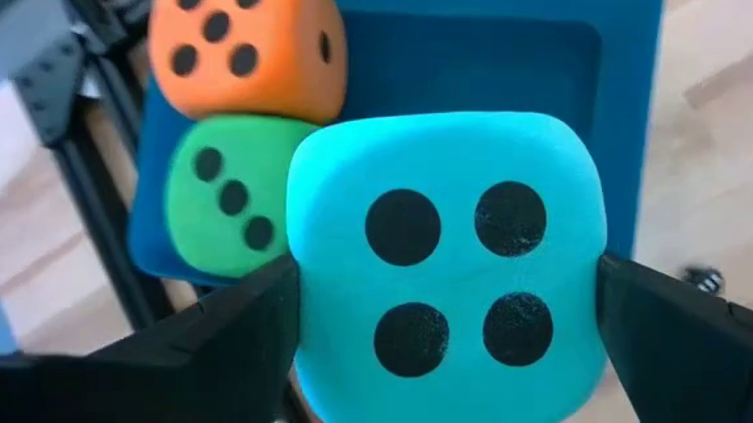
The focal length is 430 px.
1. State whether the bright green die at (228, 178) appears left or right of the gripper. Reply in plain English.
To bring the tool in line with the bright green die at (228, 178), nudge it left.
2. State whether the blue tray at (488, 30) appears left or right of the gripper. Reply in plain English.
To bring the tool in line with the blue tray at (488, 30), nudge it right.
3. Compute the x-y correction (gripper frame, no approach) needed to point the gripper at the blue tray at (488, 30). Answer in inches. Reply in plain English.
The sideways and vertical offset from the gripper's axis to the blue tray at (488, 30) is 1.4 inches right and 2.3 inches up.
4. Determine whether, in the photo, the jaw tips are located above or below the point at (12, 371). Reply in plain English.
In the photo, the jaw tips are above the point at (12, 371).
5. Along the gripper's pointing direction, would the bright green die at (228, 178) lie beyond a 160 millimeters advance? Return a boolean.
False
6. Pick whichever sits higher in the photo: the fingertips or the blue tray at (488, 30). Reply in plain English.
In the photo, the blue tray at (488, 30) appears higher than the fingertips.
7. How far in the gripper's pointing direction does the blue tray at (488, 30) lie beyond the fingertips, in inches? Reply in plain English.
In the pointing direction, the distance still to close between the jaws and the blue tray at (488, 30) is 7.2 inches.
